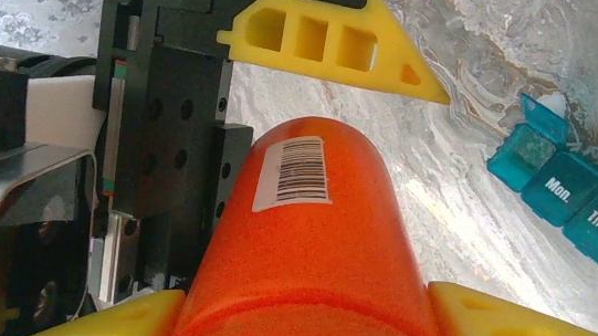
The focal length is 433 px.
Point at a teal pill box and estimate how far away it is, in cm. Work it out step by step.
Location: (571, 190)
Edges: (538, 214), (586, 160)
Apparent size = √((586 − 538)² + (214 − 160)²) = 72 px
Real size ≈ 4.1 cm
Depth = focal length × real size / apparent size = 433 × 4.1 / 72 = 24.7 cm
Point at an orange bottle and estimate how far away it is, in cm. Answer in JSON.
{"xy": [313, 246], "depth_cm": 8.0}
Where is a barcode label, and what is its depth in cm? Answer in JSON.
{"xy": [293, 174], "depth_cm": 11.1}
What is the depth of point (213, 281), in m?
0.077
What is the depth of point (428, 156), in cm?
33.6
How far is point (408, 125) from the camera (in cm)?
34.6
